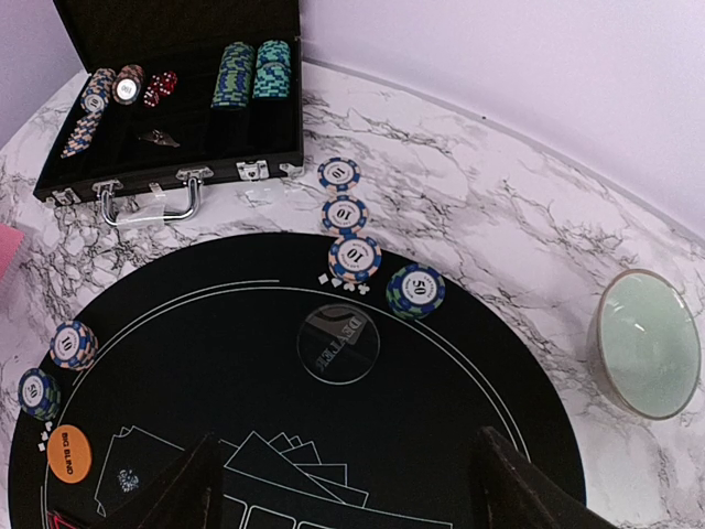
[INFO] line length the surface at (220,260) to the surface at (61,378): 18.2 cm.
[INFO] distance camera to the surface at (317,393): 26.1 cm.
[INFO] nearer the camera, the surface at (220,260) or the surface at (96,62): The surface at (220,260).
